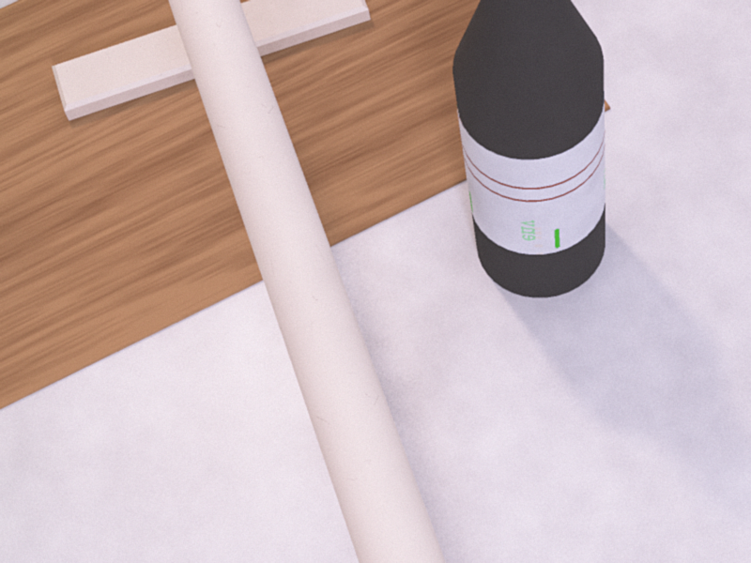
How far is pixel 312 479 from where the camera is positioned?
761 mm

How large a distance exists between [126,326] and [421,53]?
0.664ft

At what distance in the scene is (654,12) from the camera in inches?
33.97

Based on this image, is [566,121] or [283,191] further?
[566,121]

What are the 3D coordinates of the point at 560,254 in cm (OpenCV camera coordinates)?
(8.1, -1.2, 76.0)

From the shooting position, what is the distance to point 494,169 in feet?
2.319

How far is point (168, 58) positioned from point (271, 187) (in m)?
0.357

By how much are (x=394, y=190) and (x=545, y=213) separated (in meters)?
0.118

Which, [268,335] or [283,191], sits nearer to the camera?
[283,191]

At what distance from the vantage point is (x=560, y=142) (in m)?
0.685

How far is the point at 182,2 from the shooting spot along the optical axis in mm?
571

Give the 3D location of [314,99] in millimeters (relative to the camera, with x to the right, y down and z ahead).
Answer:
(-30, -90, 859)

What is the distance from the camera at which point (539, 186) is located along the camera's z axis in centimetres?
70.9

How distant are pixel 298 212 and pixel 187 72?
0.359 meters

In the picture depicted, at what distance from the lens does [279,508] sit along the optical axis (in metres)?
0.756

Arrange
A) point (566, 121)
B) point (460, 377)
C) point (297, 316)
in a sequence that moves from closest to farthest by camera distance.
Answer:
point (297, 316)
point (566, 121)
point (460, 377)

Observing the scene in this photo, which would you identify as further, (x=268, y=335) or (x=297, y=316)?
(x=268, y=335)

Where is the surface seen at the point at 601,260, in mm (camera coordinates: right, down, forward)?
(104, -10, 796)

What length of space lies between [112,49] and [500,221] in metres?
0.247

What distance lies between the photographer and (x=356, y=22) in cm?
87.5

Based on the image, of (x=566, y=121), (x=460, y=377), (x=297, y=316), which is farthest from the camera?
(x=460, y=377)

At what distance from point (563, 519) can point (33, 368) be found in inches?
10.04

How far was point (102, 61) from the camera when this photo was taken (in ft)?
2.860
